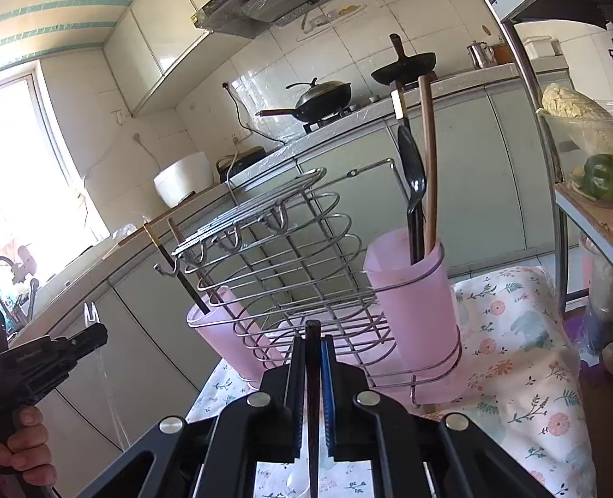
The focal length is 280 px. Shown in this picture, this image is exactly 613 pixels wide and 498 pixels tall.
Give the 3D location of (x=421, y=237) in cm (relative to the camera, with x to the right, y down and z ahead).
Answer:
(8.1, -0.9, 19.0)

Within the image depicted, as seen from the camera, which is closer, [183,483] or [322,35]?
[183,483]

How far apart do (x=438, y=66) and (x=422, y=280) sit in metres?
1.472

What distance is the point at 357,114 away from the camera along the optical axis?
0.921m

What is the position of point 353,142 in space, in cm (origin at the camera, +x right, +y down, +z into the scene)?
(16.8, -39.1, 98.4)

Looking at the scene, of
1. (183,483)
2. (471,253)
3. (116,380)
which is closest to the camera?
(183,483)

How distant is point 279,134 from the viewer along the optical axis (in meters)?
1.631

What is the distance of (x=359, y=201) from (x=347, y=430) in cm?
106.8

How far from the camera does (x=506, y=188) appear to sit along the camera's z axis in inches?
32.71

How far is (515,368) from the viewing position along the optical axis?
0.196 metres

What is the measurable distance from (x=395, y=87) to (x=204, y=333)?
0.975 ft

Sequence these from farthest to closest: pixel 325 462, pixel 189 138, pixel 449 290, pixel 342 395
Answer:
pixel 189 138
pixel 325 462
pixel 449 290
pixel 342 395

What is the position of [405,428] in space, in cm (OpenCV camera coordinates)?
(2.5, 4.5, 5.8)

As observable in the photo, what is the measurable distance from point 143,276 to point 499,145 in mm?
1281

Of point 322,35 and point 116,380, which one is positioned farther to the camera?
point 322,35

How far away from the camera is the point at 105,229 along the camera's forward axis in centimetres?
120.2

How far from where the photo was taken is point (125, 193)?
1.334m

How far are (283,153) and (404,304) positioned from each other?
3.329 ft

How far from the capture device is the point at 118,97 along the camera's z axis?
1358mm

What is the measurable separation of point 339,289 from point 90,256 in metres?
1.255

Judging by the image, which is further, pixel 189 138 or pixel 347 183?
pixel 189 138

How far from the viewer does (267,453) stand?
0.061 m

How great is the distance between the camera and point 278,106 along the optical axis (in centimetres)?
154.5
